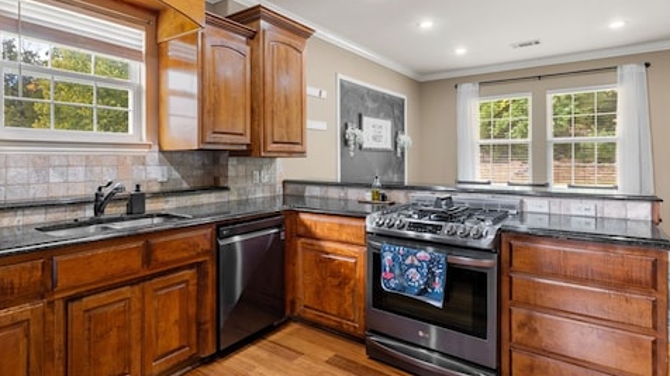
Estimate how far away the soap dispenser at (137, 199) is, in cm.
258.2
